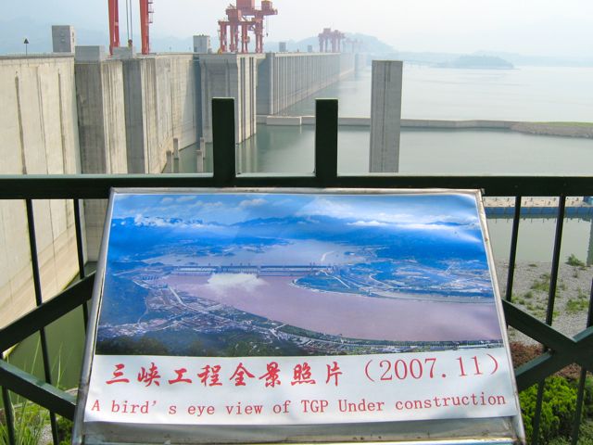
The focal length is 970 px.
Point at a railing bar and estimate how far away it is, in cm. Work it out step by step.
Position in the image: (80, 253)
Edge pixels: (76, 199), (85, 331)
Size in the image = √((85 - 76)² + (331 - 199)²) = 132 px
Real size ≈ 33.0 cm
Depth = focal length · real size / size in the image = 970 · 33.0 / 132 = 242.5 cm
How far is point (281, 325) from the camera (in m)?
2.297
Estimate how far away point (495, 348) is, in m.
2.294
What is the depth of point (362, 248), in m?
2.342
